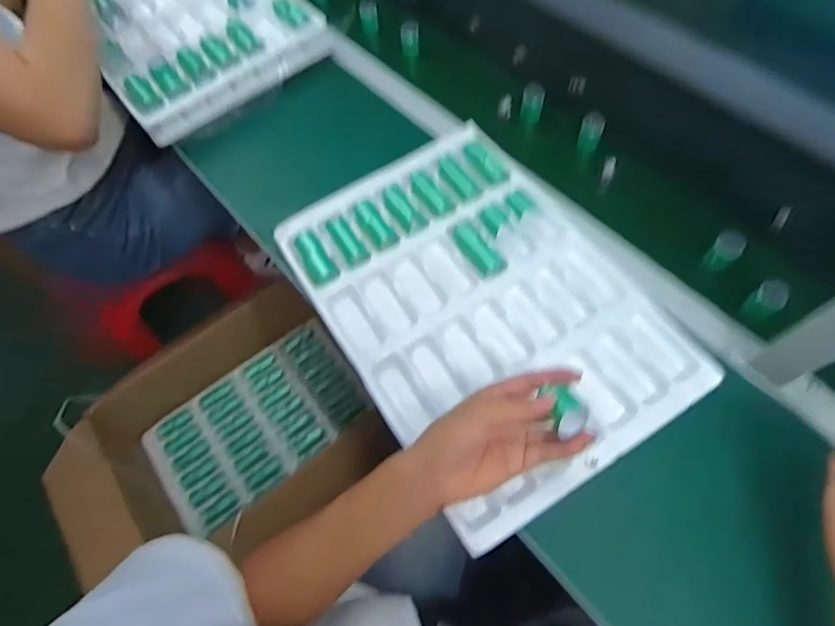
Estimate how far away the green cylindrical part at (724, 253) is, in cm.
57.0
